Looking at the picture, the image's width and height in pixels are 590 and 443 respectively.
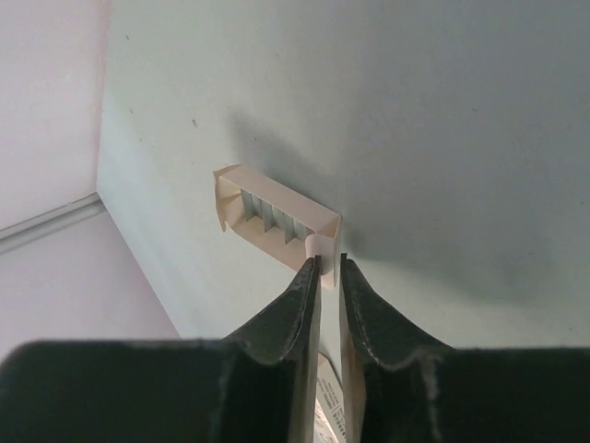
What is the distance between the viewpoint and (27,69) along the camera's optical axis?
0.272 metres

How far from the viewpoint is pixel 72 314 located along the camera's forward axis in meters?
0.680

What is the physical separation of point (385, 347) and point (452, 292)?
0.058m

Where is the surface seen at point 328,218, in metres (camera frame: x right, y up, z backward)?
(0.013, 0.001, -0.145)

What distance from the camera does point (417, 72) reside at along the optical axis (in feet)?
0.309

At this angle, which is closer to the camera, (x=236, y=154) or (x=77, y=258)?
(x=236, y=154)

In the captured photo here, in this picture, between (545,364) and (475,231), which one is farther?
(475,231)

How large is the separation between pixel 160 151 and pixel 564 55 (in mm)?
264

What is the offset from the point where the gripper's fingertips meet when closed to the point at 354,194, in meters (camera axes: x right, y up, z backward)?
(0.007, 0.026, 0.014)

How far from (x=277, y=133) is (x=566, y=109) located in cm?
10.5

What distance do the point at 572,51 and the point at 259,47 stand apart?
10.2cm

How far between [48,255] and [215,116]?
24.00 inches

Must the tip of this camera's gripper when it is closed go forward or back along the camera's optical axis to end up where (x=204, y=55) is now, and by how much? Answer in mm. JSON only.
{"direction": "forward", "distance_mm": 28}

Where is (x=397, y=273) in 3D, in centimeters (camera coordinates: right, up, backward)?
(3.6, -1.8, -13.6)

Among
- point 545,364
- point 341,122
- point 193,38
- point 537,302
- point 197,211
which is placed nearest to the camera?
point 545,364

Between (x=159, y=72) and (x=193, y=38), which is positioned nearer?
(x=193, y=38)

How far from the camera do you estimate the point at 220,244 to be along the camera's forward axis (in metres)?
0.275

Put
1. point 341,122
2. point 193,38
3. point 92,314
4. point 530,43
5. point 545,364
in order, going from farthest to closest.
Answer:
point 92,314, point 193,38, point 341,122, point 530,43, point 545,364

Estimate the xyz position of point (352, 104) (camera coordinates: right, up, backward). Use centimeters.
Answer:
(1.7, 3.5, -11.7)

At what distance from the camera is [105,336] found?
0.696m

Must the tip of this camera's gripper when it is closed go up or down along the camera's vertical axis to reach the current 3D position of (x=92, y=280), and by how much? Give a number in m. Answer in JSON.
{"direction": "down", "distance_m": 0.081}

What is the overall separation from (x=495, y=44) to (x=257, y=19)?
86 mm

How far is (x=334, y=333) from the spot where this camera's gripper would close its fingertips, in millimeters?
65

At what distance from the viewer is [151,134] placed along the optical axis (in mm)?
289

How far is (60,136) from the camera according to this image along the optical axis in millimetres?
400

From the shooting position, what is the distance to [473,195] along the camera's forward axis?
97 mm

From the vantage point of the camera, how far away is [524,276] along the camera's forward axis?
0.095m
